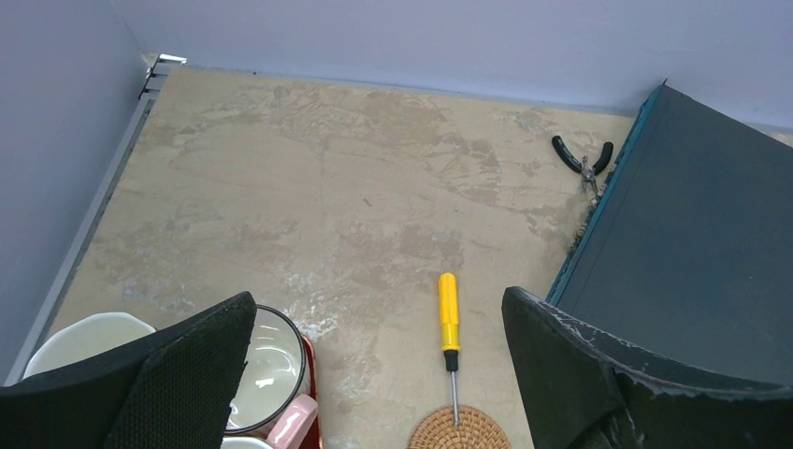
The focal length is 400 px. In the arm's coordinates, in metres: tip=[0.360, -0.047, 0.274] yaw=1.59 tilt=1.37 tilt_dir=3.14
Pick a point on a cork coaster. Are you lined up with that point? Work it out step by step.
Cork coaster: at (458, 430)
Where the gripper would land, going straight down: (365, 399)
Offset right in the picture ≈ 0.086 m
Offset up in the picture ≈ -0.026 m
Picture right, in the arm's axes = (cos(yaw), sin(yaw)) = (cos(1.59), sin(1.59)) = (-0.019, 1.000)
Picture up, in the arm's axes = (-sin(yaw), cos(yaw)) = (-1.000, -0.019)
Move = offset right × picture right + offset up × picture up = 0.086 × (-0.019, 1.000) + (-0.026) × (-1.000, -0.019) = (0.024, 0.086) m
Goal = tip + move = (0.360, -0.047) + (0.024, 0.086) = (0.384, 0.039) m
Distance to move = √(0.024² + 0.086²) = 0.089 m
Lined up (within 0.02 m)? 0.089 ≥ 0.02, so no
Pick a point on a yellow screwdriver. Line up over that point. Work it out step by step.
Yellow screwdriver: at (449, 323)
Where the gripper would land, going straight down: (365, 399)
Offset right in the picture ≈ 0.079 m
Offset up in the picture ≈ 0.069 m
Picture right, in the arm's axes = (cos(yaw), sin(yaw)) = (cos(1.59), sin(1.59)) = (-0.019, 1.000)
Picture up, in the arm's axes = (-sin(yaw), cos(yaw)) = (-1.000, -0.019)
Move = offset right × picture right + offset up × picture up = 0.079 × (-0.019, 1.000) + 0.069 × (-1.000, -0.019) = (-0.071, 0.078) m
Goal = tip + move = (0.360, -0.047) + (-0.071, 0.078) = (0.289, 0.031) m
Distance to move = √((-0.071)² + 0.078²) = 0.105 m
Lined up to begin with (within 0.02 m)? 0.105 ≥ 0.02, so no
